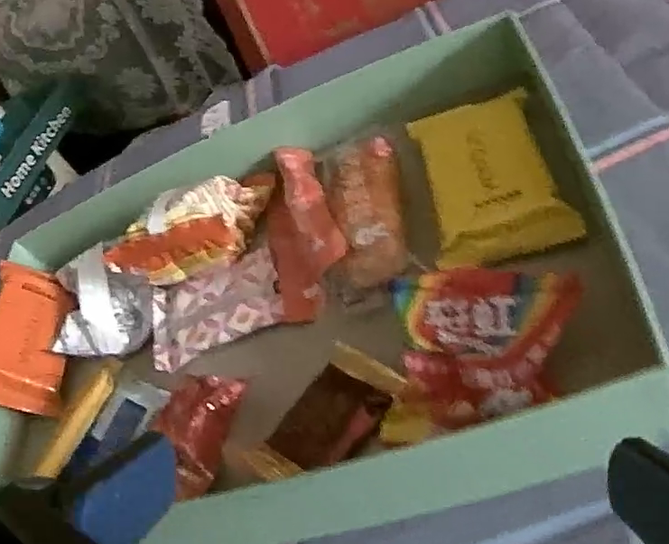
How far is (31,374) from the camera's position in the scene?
402mm

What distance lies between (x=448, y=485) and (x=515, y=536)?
0.114 feet

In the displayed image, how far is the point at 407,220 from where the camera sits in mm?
342

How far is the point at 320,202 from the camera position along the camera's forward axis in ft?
1.17

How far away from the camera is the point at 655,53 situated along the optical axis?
35.7 cm

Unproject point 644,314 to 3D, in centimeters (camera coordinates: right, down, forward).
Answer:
(10.4, 1.4, 20.9)

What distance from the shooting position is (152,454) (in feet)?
0.37

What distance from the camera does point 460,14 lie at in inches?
19.01

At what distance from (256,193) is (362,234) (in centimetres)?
10.6

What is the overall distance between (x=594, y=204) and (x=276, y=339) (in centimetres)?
17.8

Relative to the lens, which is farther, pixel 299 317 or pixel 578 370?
pixel 299 317

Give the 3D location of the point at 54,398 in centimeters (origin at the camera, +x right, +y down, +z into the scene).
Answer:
(-18.4, 8.1, 40.6)

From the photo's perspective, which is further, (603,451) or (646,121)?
(646,121)

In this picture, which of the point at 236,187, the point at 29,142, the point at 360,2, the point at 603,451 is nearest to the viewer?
the point at 603,451

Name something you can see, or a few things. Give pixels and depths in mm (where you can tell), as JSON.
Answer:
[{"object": "rainbow candy bag", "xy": [482, 317], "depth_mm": 268}, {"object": "yellow packet", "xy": [491, 182], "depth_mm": 323}, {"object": "shallow green box", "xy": [572, 158]}, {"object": "brown chocolate bar", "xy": [329, 417], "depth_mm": 301}, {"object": "red foil packet", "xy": [202, 426], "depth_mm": 308}]

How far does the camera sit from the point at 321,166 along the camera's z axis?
0.40 metres

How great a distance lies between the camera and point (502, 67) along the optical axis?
1.214 feet

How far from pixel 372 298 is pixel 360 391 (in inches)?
1.83
